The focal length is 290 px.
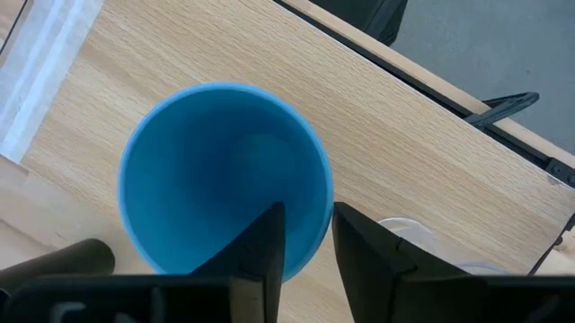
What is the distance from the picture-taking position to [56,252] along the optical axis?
320 millimetres

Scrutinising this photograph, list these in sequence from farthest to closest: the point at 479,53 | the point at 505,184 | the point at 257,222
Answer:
the point at 479,53 > the point at 505,184 > the point at 257,222

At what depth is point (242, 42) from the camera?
0.661 feet

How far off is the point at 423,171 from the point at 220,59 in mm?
162

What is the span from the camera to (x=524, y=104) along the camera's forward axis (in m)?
0.291

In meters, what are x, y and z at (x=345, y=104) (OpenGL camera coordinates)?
(0.041, 0.041, -0.202)

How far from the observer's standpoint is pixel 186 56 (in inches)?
8.04

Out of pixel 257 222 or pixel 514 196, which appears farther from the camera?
pixel 514 196

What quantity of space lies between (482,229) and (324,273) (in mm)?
116

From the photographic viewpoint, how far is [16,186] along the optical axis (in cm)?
37.4

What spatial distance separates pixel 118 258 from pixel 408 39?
3.822 ft

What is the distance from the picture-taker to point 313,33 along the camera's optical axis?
19.8cm

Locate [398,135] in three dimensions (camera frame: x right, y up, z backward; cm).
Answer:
(7.8, 2.0, -20.1)

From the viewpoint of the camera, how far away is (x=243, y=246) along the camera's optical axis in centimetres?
7.1

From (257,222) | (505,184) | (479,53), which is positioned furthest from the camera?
(479,53)

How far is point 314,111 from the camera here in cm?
20.3

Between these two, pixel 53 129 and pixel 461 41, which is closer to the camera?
pixel 53 129

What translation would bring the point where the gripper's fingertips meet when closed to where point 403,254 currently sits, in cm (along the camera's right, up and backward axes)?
(1.7, -0.3, 4.1)

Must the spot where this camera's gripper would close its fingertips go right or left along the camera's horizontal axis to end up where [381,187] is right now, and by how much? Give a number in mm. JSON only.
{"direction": "right", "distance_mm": 57}

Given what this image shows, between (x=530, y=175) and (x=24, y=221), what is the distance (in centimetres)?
54.1

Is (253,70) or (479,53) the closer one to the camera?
(253,70)

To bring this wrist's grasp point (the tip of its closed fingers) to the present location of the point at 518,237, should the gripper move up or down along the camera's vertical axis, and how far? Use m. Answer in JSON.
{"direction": "down", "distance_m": 0.033}

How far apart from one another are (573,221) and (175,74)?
29.4 cm

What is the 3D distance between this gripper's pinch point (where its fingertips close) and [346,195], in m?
0.103

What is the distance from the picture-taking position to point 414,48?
110.4 centimetres

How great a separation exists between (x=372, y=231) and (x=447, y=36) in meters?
1.273

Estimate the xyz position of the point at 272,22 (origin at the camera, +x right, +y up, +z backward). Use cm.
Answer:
(-0.9, 9.7, -19.9)
